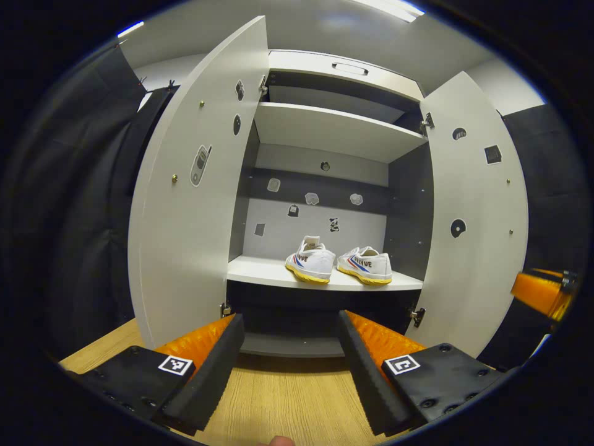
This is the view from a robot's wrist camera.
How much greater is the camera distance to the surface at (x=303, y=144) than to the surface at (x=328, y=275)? 0.250 m
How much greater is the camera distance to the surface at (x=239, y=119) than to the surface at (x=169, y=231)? 0.132 m
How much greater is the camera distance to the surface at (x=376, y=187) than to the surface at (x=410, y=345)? 0.567 m
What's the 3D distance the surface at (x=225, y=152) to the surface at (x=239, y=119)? 0.084 m
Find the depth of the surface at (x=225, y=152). 0.254 m
